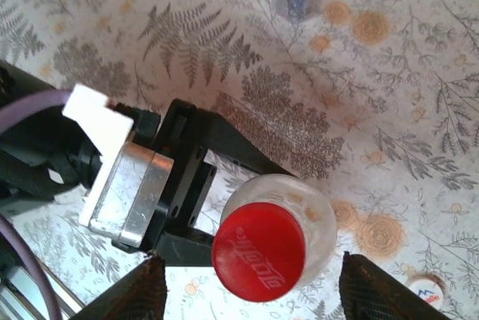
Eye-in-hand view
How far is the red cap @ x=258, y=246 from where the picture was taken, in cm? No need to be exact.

approx. 10 centimetres

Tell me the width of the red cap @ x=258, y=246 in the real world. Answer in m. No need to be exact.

approx. 0.03 metres

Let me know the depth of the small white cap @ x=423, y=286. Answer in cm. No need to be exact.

approx. 30 centimetres

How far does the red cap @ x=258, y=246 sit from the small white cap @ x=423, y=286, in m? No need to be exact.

approx. 0.27 metres

